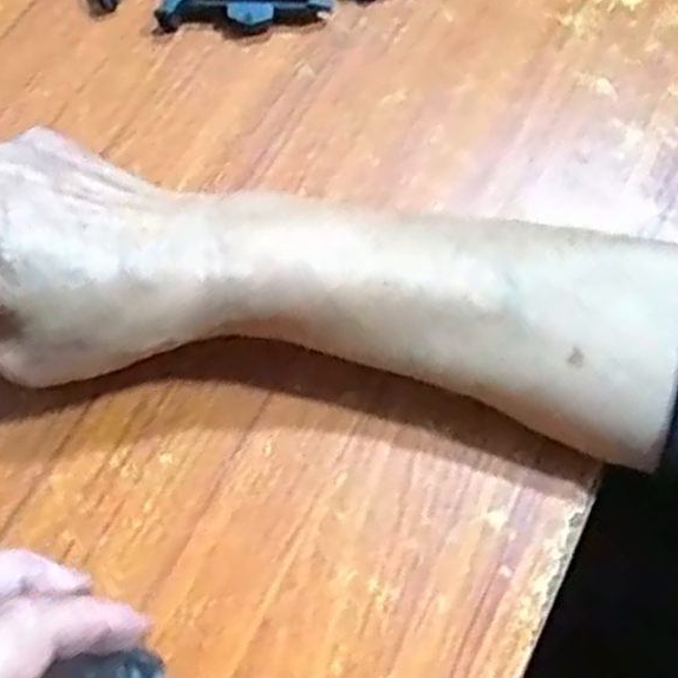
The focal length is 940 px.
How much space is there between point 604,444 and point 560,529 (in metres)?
0.04

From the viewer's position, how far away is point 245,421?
352mm

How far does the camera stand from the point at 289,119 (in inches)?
15.79

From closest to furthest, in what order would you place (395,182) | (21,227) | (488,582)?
(21,227) < (488,582) < (395,182)

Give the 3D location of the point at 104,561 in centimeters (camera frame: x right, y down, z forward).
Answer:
(-8.1, 7.7, 33.2)

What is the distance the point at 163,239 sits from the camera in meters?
0.31

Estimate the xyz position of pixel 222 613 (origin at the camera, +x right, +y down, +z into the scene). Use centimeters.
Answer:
(-3.9, 9.3, 32.5)

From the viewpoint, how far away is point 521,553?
1.092 ft

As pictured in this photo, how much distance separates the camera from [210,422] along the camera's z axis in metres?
0.35

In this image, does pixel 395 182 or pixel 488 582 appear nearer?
pixel 488 582

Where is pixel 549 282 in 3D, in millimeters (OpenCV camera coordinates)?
(71, -19, 314)

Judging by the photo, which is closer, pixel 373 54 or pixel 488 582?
pixel 488 582

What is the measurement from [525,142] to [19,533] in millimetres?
255

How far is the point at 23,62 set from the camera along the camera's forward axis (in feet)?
1.36

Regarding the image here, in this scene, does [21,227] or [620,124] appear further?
[620,124]

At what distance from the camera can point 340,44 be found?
41.9 cm

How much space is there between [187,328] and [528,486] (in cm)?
13.4

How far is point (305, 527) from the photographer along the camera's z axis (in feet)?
1.10

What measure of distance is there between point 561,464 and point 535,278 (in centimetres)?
7.4

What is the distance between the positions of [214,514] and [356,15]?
233mm

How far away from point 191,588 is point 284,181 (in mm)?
165

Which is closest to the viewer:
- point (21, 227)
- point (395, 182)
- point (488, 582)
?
point (21, 227)

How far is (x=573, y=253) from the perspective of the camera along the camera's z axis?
319 millimetres
